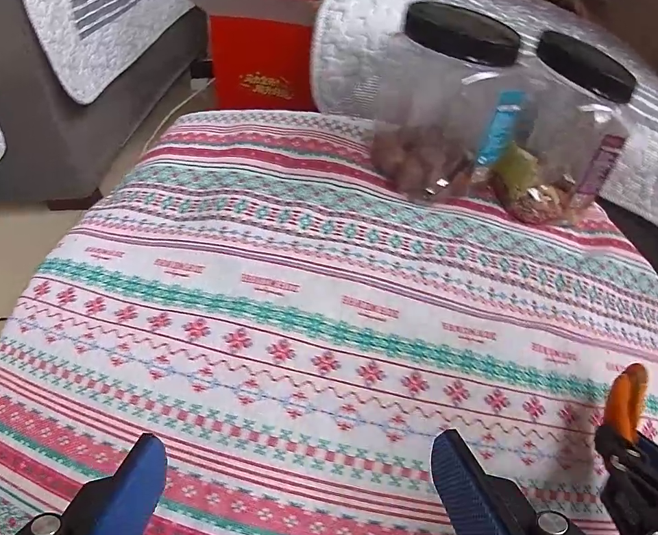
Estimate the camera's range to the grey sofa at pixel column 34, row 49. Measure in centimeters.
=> 43.4 centimeters
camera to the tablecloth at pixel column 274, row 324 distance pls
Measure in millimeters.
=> 267 millimeters
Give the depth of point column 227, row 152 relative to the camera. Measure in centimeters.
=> 37.8 centimeters
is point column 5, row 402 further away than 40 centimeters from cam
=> no
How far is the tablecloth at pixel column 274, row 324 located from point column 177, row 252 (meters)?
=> 0.099 meters
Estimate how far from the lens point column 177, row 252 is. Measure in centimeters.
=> 30.4 centimeters
